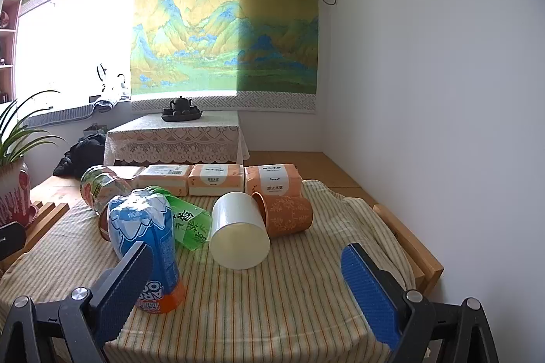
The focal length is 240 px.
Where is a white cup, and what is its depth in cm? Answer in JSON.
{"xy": [239, 231], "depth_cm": 27.6}
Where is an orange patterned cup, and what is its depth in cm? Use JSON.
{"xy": [286, 216], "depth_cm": 33.7}
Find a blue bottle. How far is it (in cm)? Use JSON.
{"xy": [161, 250], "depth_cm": 19.9}
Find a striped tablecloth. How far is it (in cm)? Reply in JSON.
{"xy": [284, 296], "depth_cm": 25.3}
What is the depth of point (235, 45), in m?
1.593
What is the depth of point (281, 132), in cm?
187.2
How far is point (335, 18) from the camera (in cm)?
141.6
